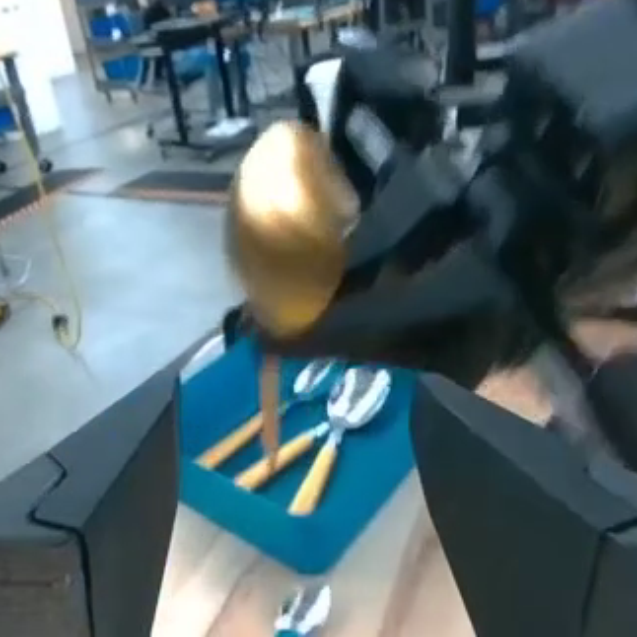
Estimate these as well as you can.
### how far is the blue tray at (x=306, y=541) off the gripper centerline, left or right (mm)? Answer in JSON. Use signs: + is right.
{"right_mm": 32}

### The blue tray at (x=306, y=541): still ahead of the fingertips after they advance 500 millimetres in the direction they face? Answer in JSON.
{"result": false}

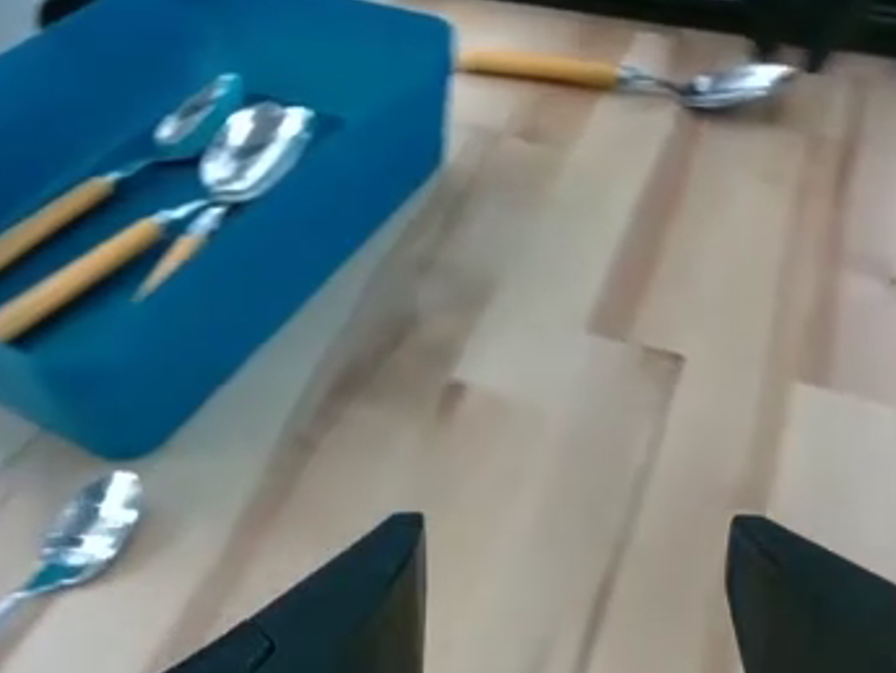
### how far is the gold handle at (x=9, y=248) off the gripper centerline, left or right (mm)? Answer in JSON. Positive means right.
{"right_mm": -242}

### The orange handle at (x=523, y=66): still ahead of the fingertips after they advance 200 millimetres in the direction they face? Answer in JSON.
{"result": true}

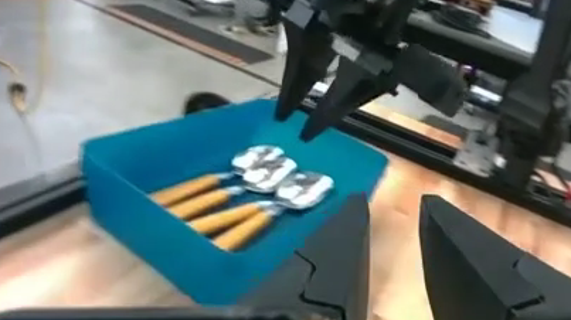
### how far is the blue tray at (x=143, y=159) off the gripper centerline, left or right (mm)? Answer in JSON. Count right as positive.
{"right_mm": -212}

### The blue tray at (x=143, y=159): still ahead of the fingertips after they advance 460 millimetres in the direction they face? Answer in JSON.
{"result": false}

